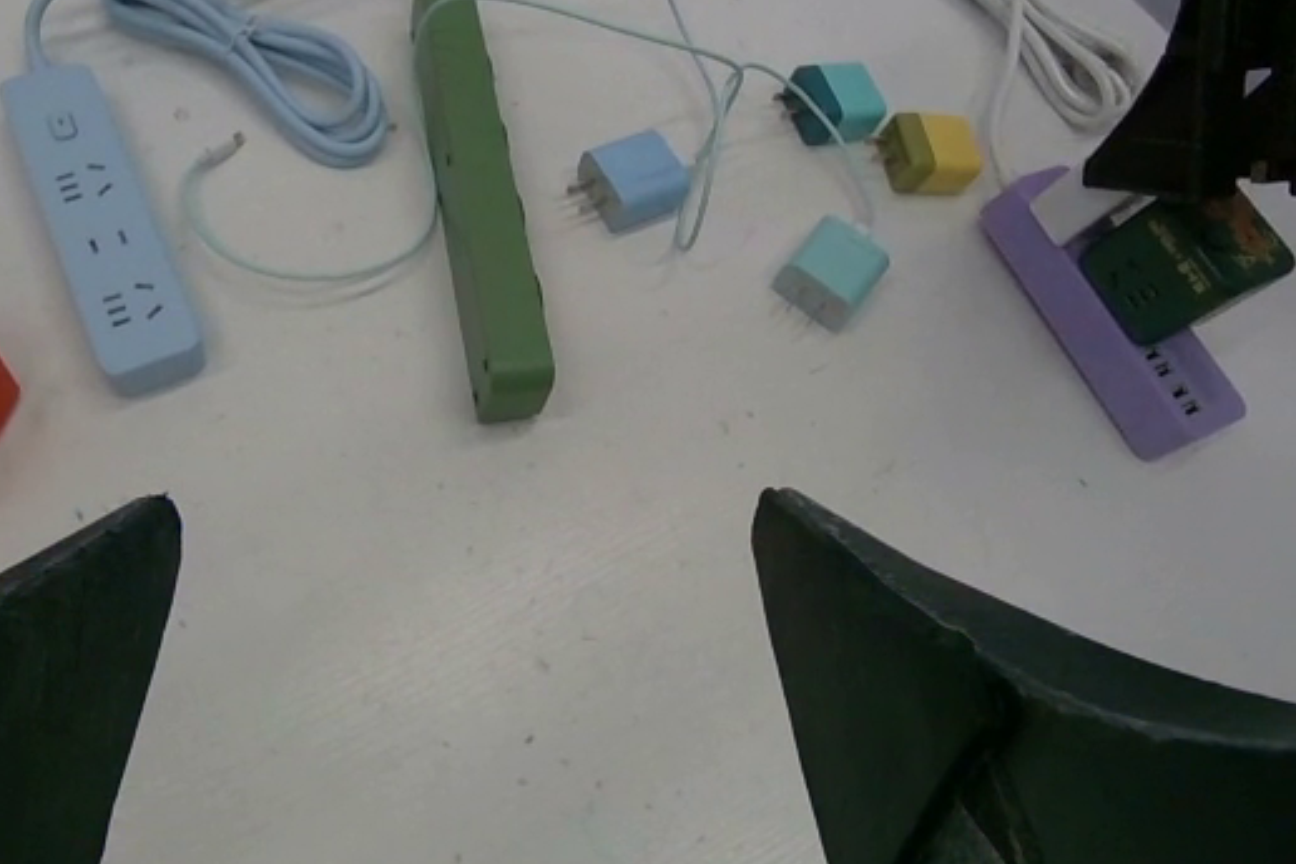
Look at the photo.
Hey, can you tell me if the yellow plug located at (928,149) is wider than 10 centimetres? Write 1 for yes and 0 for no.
0
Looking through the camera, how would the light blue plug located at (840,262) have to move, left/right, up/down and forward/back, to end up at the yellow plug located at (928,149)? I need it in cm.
6.5 centimetres right, then 6.7 centimetres up, then 5.0 centimetres forward
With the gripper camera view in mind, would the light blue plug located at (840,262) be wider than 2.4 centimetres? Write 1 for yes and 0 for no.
1
